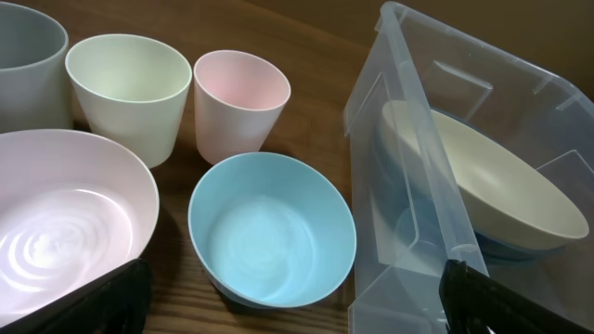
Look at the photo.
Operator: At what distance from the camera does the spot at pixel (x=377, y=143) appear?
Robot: 27.0 centimetres
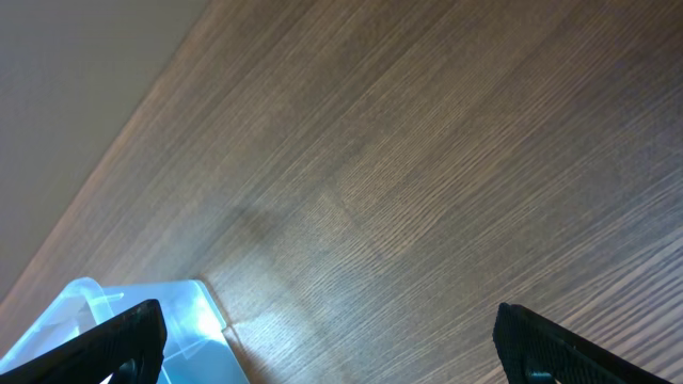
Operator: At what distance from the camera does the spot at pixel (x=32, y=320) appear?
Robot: 53.8 centimetres
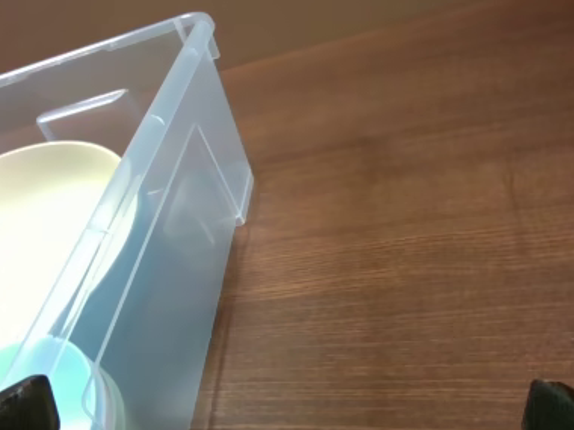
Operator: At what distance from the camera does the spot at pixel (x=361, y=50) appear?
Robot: 54.4 centimetres
